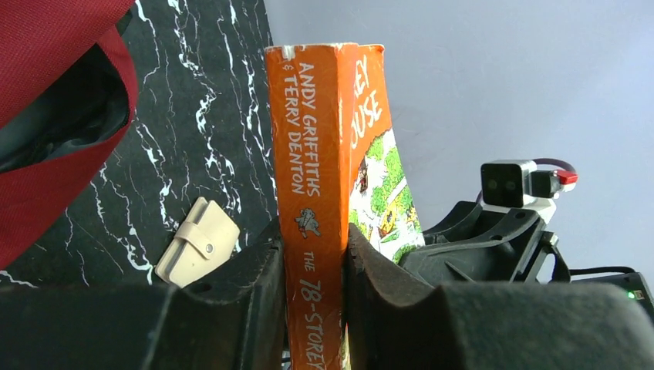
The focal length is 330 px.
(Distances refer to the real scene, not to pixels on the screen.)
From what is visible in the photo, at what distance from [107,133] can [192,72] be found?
24.2cm

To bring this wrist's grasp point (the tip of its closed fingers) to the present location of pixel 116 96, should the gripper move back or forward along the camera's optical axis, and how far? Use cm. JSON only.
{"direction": "forward", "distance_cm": 6.6}

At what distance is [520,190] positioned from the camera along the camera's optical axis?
0.288m

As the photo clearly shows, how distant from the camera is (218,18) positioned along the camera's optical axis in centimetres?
46.4

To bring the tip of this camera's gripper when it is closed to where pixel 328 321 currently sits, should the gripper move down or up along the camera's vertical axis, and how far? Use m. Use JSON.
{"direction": "down", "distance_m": 0.029}

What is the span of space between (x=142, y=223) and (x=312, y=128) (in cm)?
29.3

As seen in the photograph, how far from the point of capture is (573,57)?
1.608 feet

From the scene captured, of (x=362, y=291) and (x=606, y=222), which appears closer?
(x=362, y=291)

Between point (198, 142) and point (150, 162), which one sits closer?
point (150, 162)

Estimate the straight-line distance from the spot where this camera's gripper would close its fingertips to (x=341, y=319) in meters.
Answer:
0.045

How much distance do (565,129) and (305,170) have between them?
581mm

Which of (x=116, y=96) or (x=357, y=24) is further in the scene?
(x=357, y=24)

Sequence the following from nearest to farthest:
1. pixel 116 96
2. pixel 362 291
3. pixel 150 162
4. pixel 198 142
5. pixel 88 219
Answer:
pixel 362 291 < pixel 116 96 < pixel 88 219 < pixel 150 162 < pixel 198 142

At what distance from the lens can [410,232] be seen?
0.224 metres

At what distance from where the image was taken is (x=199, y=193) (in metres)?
0.402

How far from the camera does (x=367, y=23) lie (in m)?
0.570

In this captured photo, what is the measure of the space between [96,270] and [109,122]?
0.147m

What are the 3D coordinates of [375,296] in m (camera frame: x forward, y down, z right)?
(0.065, 0.021, 0.011)

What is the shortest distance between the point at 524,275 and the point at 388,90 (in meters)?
0.424

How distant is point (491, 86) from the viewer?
1.766 ft

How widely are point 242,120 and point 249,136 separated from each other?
2.7cm

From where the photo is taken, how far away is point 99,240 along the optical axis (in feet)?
0.939

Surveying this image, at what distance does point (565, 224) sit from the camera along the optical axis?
1.856 feet

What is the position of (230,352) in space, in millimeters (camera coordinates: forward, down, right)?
(55, 27, -15)

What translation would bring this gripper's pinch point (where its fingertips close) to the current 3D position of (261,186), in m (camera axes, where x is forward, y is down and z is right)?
(0.380, -0.020, -0.093)

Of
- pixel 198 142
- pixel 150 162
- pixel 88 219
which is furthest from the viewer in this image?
pixel 198 142

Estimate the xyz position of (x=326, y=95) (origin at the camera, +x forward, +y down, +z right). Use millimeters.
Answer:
(93, -26, 2)
